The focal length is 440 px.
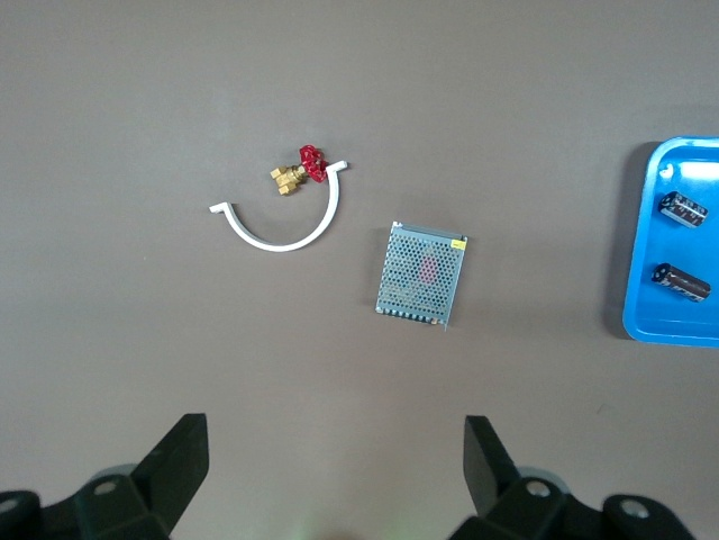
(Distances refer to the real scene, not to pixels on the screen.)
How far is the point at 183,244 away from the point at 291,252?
0.532 feet

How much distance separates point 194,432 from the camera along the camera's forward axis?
0.455 feet

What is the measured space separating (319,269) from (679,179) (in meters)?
0.49

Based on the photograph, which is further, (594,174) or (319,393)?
(319,393)

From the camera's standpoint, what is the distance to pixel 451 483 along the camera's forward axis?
0.67m

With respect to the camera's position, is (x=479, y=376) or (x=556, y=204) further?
(x=479, y=376)

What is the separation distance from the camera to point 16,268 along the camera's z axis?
0.67 metres

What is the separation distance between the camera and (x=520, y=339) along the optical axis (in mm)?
620

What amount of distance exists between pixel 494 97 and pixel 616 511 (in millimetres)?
563

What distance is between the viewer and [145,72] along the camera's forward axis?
1.971 feet

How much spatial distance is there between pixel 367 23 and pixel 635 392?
24.79 inches

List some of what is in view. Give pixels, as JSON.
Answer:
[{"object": "mesh box", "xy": [419, 275]}]

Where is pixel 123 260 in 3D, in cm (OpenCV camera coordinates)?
(-36.1, -2.2, 65.1)

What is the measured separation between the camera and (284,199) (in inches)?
24.20

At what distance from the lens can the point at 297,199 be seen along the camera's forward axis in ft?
2.01

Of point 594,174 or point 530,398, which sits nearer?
point 594,174

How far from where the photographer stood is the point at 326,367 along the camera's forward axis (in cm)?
65.2

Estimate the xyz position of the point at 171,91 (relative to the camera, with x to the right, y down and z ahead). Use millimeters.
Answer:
(-267, -255, 602)
